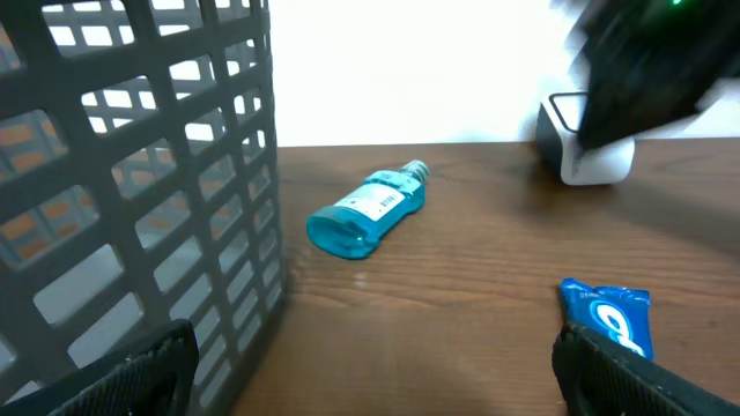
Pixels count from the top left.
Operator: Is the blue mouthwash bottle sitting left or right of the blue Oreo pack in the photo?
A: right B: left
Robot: B: left
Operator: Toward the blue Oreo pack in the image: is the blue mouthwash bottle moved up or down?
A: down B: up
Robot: A: down
